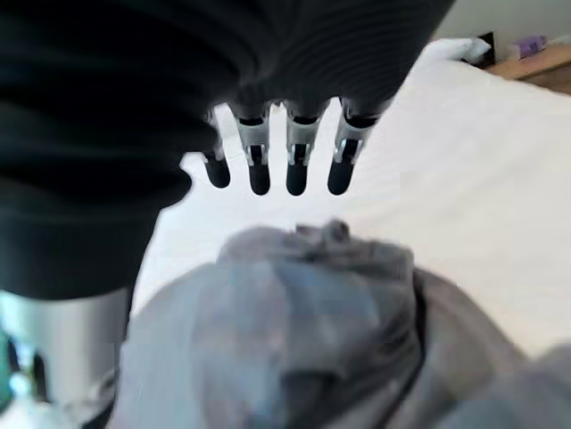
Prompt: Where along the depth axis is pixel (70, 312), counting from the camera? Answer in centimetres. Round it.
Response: It's about 10 centimeters away.

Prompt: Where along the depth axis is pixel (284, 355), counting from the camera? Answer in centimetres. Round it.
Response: It's about 14 centimeters away.

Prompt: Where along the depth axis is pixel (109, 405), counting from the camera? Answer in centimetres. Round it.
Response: It's about 14 centimeters away.

